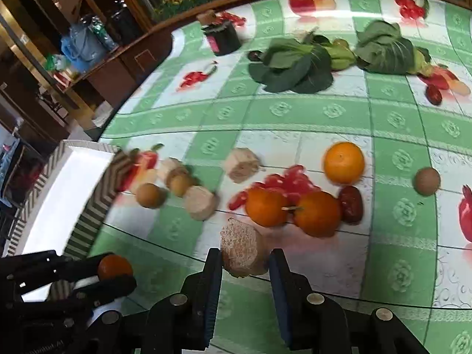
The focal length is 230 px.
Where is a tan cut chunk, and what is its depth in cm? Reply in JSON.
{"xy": [242, 249], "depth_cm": 11.8}
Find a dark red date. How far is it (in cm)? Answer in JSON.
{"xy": [350, 204], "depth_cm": 14.5}
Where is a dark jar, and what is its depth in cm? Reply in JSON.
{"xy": [222, 36], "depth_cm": 32.9}
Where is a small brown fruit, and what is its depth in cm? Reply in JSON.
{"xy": [427, 180], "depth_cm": 12.9}
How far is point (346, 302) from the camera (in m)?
0.131
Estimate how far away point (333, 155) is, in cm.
15.5
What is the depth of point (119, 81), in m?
1.212
